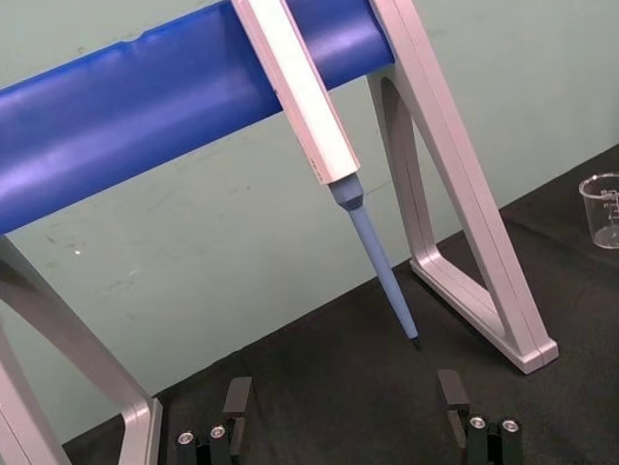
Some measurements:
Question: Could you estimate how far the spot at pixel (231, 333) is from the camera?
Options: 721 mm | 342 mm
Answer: 721 mm

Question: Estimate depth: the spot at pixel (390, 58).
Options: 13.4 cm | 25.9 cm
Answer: 25.9 cm

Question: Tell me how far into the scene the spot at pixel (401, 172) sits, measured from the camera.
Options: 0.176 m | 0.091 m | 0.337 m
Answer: 0.337 m

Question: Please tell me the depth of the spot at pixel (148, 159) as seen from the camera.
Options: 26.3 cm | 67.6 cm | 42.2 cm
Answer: 26.3 cm

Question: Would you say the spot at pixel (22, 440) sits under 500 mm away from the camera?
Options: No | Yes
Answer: Yes

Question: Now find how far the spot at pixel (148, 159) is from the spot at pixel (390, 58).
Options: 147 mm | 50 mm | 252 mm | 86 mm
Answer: 147 mm

